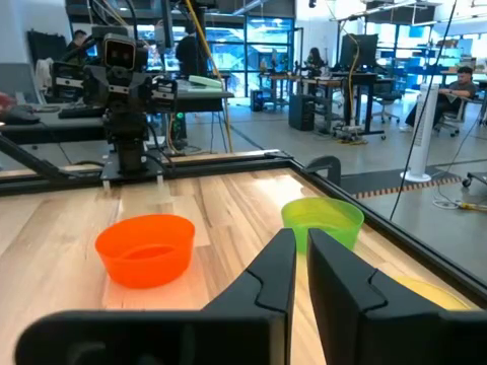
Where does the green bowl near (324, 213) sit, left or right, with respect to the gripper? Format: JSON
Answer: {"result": "right"}
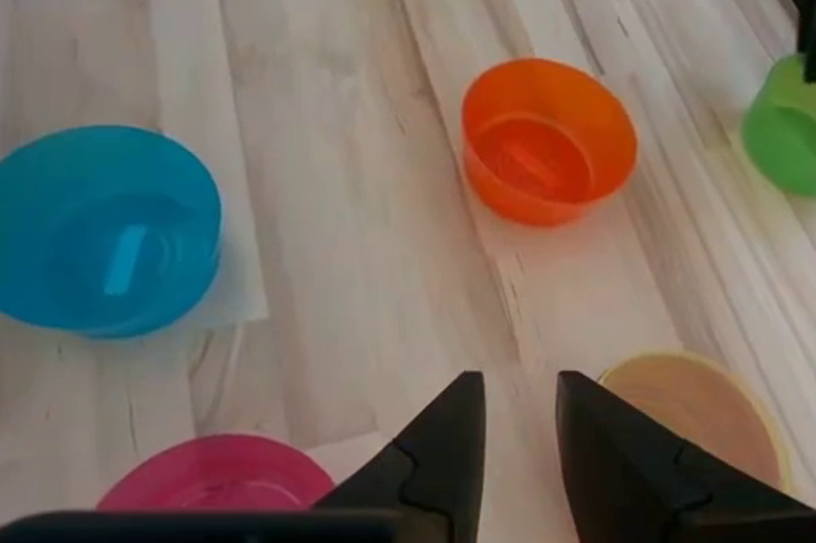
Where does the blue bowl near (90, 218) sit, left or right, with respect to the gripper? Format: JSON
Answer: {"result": "left"}
